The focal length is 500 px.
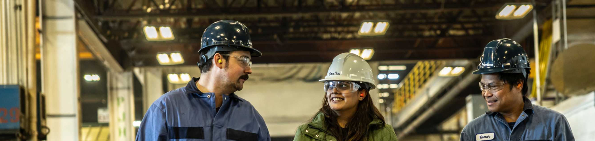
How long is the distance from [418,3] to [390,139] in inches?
398

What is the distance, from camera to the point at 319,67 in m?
18.9

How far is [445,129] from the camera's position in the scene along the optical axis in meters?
33.1

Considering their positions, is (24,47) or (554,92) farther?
(554,92)

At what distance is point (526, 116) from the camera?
138 inches

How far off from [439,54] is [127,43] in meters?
10.2

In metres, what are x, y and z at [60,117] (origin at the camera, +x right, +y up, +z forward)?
(-4.62, -0.92, 9.95)

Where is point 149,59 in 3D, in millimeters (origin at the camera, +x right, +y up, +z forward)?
(-5091, 390, 17508)

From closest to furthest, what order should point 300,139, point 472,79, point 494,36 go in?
point 300,139
point 494,36
point 472,79

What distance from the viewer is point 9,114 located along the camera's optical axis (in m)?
7.69

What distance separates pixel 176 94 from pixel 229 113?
37 cm

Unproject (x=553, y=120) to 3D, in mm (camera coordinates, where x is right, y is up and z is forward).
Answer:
(1764, -345, 3452)

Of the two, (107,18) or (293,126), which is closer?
(107,18)

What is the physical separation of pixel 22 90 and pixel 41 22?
2.67 m

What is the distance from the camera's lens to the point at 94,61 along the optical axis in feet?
67.0

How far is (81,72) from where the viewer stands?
2129 cm

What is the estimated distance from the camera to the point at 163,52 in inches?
629

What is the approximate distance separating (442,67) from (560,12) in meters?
8.62

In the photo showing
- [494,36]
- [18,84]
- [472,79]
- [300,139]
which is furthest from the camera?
[472,79]

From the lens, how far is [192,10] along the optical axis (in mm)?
13420

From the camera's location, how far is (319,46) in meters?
16.8

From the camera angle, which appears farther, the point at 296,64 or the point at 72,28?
the point at 296,64

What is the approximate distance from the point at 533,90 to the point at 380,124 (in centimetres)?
1092
